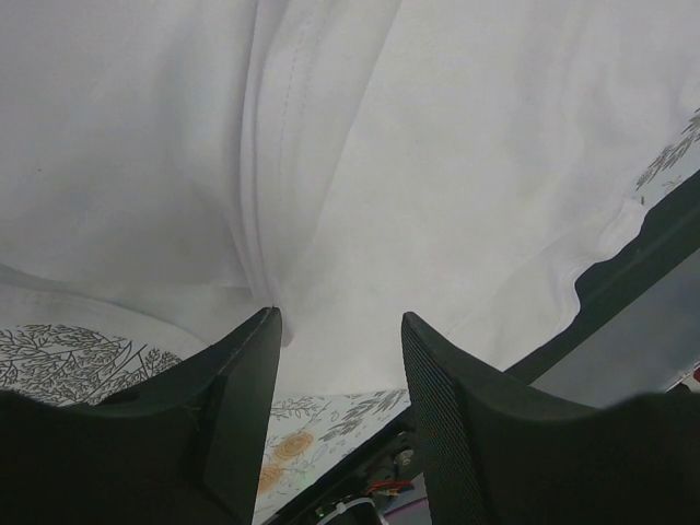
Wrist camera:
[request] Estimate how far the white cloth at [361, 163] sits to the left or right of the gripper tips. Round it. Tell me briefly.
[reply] That's 1 centimeter right.
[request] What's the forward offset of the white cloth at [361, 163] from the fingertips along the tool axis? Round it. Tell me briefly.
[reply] Close to 7 centimeters.
